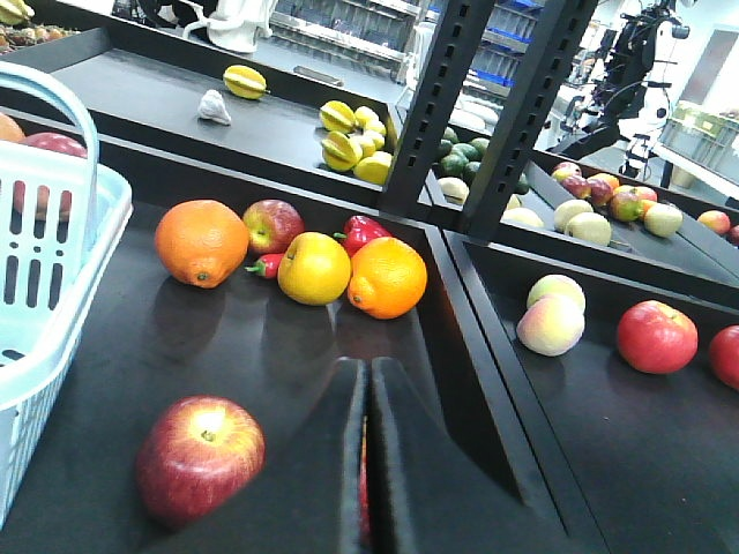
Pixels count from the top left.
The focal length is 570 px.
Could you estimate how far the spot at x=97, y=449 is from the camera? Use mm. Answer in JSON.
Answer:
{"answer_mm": 403}
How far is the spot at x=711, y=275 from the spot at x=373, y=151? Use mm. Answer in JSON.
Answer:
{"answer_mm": 778}
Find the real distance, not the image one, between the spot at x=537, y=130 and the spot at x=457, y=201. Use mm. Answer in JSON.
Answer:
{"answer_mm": 264}
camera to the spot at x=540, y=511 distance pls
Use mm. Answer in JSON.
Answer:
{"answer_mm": 391}
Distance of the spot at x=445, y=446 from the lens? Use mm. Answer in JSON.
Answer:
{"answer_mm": 84}
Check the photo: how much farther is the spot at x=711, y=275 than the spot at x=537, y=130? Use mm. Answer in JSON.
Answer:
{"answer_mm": 474}
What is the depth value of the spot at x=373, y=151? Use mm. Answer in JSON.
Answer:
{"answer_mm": 1156}
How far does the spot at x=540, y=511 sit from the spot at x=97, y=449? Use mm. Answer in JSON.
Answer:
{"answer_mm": 310}
